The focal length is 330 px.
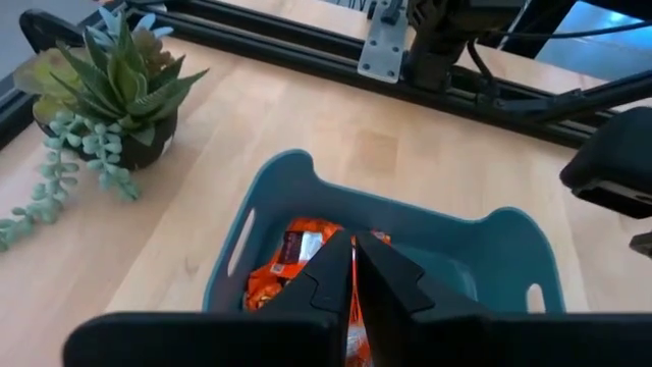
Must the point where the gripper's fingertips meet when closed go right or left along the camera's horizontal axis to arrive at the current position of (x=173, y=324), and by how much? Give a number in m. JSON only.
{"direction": "left", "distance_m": 0.026}

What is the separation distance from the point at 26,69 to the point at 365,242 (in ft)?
0.97

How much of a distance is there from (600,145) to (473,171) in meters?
0.24

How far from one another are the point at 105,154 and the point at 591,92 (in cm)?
47.9

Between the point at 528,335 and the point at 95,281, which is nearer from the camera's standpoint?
the point at 528,335

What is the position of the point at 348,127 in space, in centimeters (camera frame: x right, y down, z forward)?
(2.2, -6.5, 36.5)

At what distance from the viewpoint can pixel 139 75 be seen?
0.725ft

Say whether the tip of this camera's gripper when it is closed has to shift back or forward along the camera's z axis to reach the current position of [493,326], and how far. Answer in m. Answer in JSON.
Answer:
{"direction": "back", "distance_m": 0.074}

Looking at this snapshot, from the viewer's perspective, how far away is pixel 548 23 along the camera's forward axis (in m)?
0.71

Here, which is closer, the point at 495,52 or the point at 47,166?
the point at 47,166

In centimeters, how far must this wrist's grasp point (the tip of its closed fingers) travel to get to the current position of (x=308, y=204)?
15.9

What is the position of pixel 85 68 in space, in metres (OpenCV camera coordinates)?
(-0.156, -0.076, 0.209)

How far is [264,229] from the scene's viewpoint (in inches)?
9.76

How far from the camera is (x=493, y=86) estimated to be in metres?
0.40

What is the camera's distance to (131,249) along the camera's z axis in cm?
25.7

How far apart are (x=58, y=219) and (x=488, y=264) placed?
345 millimetres

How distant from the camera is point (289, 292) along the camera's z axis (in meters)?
0.06

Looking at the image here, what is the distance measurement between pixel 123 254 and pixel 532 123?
1.455 ft

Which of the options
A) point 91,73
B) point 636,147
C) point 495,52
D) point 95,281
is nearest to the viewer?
point 636,147

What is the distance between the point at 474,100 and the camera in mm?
399

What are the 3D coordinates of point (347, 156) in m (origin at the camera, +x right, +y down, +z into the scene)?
(0.019, -0.031, 0.342)

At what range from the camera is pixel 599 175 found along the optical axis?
4.67 inches

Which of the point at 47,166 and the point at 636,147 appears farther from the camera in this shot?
the point at 47,166

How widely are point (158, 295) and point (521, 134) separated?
16.45 inches

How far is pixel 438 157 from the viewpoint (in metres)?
0.36

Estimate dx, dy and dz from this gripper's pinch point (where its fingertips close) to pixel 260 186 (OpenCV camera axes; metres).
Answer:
(-0.056, -0.019, 0.111)

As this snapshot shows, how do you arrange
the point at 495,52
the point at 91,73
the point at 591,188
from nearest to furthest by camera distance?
1. the point at 591,188
2. the point at 91,73
3. the point at 495,52
